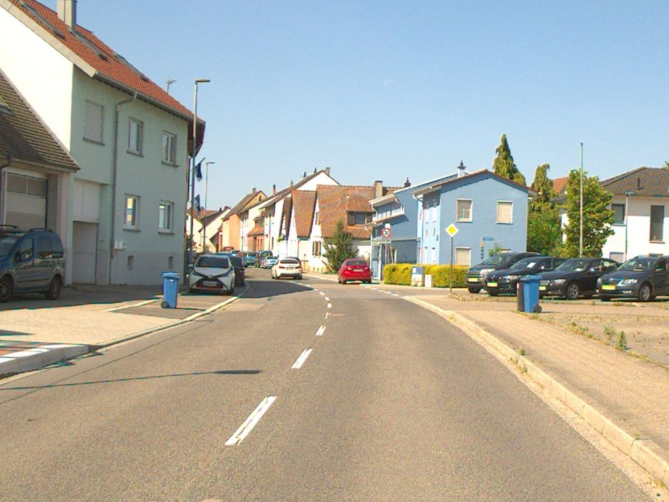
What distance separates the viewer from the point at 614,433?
8924mm

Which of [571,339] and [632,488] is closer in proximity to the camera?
[632,488]

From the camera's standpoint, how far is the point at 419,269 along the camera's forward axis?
5859 cm

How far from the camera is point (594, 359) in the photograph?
553 inches

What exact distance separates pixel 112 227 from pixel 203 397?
2898 cm

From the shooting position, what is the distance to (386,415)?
32.9ft

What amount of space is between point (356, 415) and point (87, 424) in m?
2.49

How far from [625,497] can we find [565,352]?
8726 mm

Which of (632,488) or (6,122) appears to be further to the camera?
(6,122)

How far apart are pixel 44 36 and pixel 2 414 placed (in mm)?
27261

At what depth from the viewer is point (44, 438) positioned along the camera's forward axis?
9138 mm

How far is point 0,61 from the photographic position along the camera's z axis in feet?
117

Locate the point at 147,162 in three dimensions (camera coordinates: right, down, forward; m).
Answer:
(-7.57, -3.43, 42.95)

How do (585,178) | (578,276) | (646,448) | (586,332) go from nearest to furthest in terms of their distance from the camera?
(646,448)
(586,332)
(578,276)
(585,178)

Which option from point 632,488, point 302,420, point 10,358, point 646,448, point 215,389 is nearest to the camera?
point 632,488

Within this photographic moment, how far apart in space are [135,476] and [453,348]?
10.5 metres

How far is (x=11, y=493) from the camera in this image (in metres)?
6.93

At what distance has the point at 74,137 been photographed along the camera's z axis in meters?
35.9

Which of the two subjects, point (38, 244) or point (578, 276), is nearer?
point (38, 244)

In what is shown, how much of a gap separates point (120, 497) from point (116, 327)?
1528 cm

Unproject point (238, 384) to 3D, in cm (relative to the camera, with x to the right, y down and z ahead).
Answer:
(-114, 152, 1249)

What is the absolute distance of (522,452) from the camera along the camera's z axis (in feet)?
26.6

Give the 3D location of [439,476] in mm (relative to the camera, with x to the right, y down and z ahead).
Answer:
(731, 1497, 7202)
